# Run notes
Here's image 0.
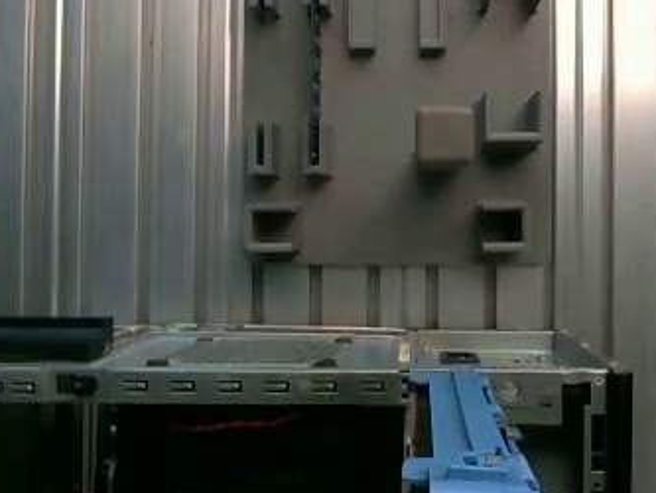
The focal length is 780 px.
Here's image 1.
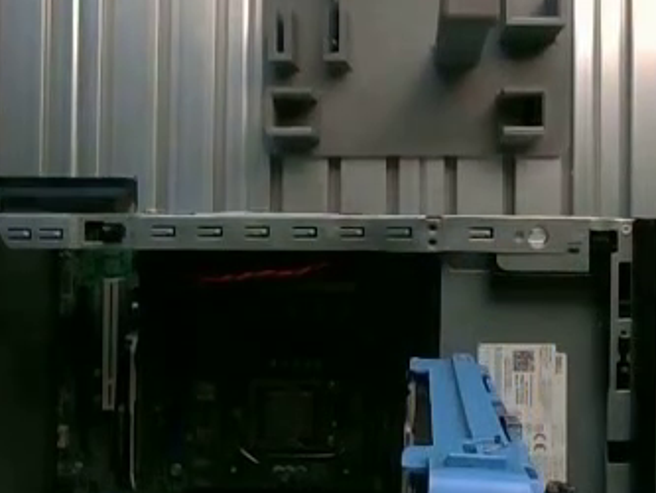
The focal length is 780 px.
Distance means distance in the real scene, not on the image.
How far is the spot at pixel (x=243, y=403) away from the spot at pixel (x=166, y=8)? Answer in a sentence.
It comes to 27.3 centimeters.
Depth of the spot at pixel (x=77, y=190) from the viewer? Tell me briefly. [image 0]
About 55.5 centimeters.
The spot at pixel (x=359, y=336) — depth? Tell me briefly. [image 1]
Close to 51.6 centimeters.
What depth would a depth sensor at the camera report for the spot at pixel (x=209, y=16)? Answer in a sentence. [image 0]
The depth is 54.5 centimeters.
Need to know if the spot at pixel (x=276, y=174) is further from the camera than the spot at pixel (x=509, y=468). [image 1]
Yes.
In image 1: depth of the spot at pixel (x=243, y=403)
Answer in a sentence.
The spot at pixel (x=243, y=403) sits about 52.6 centimeters away.
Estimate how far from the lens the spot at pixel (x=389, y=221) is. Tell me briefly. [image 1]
36.0 centimeters.
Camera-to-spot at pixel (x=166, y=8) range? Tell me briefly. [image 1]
About 54.7 centimeters from the camera.
